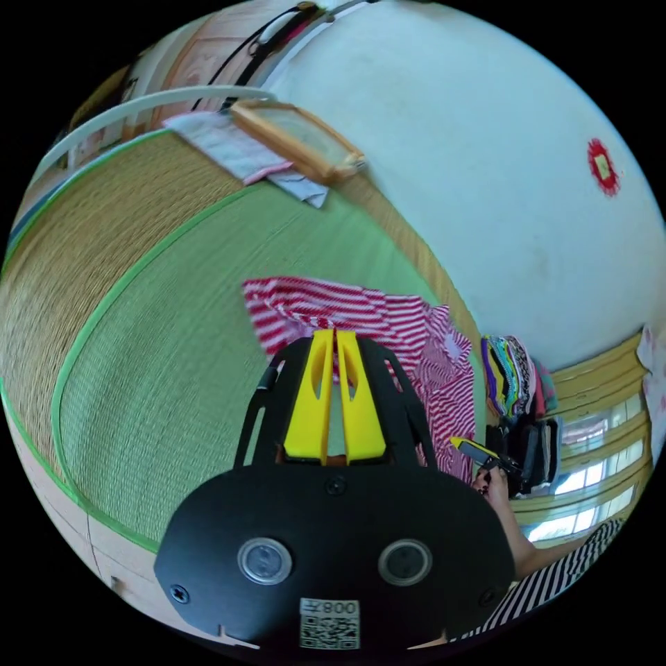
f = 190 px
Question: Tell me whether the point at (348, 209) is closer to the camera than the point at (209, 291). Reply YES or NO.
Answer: NO

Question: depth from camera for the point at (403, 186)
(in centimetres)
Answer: 56.5

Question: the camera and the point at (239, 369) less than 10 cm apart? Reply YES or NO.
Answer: NO

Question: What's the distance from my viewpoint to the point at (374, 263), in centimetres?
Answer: 42.1

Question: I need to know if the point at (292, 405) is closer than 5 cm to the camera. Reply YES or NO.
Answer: NO

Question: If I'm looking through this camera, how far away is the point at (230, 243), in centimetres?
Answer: 22.6

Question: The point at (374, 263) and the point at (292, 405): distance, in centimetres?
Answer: 41.1

